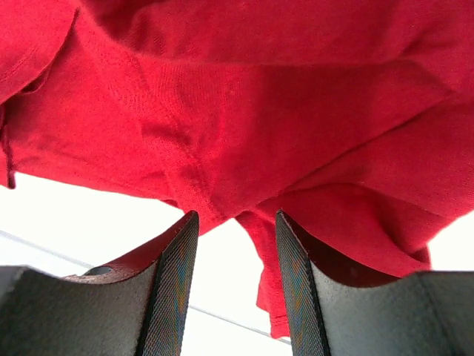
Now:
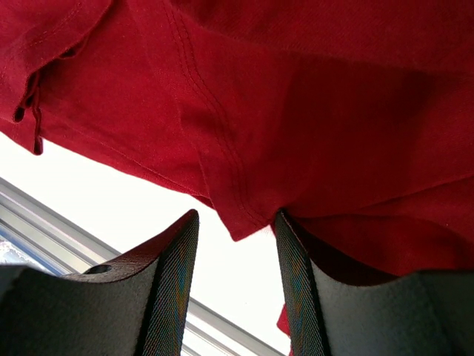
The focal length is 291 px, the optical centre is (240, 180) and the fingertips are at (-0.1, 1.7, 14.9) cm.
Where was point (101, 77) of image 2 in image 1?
[65, 107]
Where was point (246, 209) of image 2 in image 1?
[209, 204]
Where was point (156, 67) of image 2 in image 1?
[113, 92]
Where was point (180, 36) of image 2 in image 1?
[131, 62]
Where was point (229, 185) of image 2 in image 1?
[191, 184]
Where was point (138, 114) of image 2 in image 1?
[103, 135]
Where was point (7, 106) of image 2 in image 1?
out of view
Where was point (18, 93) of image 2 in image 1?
out of view
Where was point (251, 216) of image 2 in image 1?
[213, 209]
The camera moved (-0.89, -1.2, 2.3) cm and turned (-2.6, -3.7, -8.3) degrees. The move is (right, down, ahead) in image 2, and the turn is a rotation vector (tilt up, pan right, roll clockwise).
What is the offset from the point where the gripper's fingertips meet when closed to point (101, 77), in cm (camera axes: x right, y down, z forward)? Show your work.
Same point in image 1: (65, 107)
Lens distortion: small
With the camera's turn undone = (65, 107) rotated by (2.6, 3.7, 8.3) degrees = (100, 73)
Disparity in y = 73 − 77 = -4 px, too small to triangulate
Depth ≈ 17.6 cm
Right of the camera = (x − centre x) × depth ÷ focal length = (101 − 240) × 17.6 ÷ 291 = -8.4 cm
Down from the camera = (y − centre y) × depth ÷ focal length = (77 − 180) × 17.6 ÷ 291 = -6.2 cm
From the fingertips = (right, down, depth) − fingertips = (-8.4, -6.2, 17.6) − (-0.1, 1.7, 14.9) = (-8.3, -7.9, 2.7) cm
Would the fingertips close on that exact spot? no
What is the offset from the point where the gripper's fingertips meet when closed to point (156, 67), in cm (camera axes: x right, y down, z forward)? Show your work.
Same point in image 1: (113, 92)
Lens distortion: small
With the camera's turn undone = (113, 92) rotated by (2.6, 3.7, 8.3) degrees = (148, 64)
Disparity in x = 148 − 156 = -8 px, too small to triangulate
Depth ≈ 14.8 cm
Right of the camera = (x − centre x) × depth ÷ focal length = (156 − 240) × 14.8 ÷ 291 = -4.3 cm
Down from the camera = (y − centre y) × depth ÷ focal length = (67 − 180) × 14.8 ÷ 291 = -5.7 cm
From the fingertips = (right, down, depth) − fingertips = (-4.3, -5.7, 14.8) − (-0.1, 1.7, 14.9) = (-4.2, -7.4, -0.1) cm
Would the fingertips close on that exact spot? no
